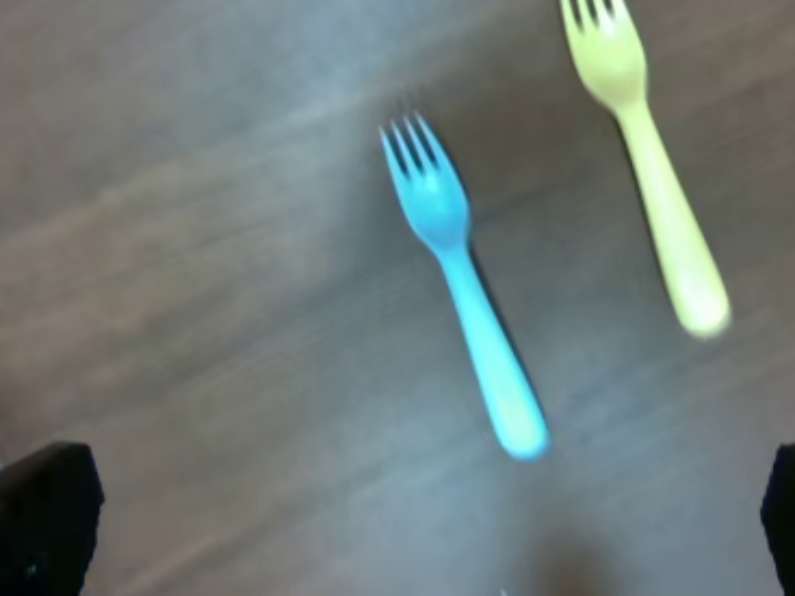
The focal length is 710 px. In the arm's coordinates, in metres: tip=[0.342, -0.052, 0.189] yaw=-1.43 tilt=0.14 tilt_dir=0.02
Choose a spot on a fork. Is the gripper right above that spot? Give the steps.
Fork: at (429, 187)
Going straight down, the gripper lands at: (415, 176)
Offset right in the picture ≈ 0.006 m
Offset up in the picture ≈ -0.004 m
Picture right, in the arm's axes = (cos(yaw), sin(yaw)) = (cos(-1.43), sin(-1.43)) = (0.140, -0.990)
Picture up, in the arm's axes = (-sin(yaw), cos(yaw)) = (0.990, 0.140)
Move = offset right × picture right + offset up × picture up = 0.006 × (0.140, -0.990) + (-0.004) × (0.990, 0.140) = (-0.003, -0.006) m
New position = tip + move = (0.342, -0.052) + (-0.003, -0.006) = (0.339, -0.058) m
Length of the move = √((-0.003)² + (-0.006)²) = 0.007 m
Lined up (within 0.02 m)? 0.007 < 0.02, so yes
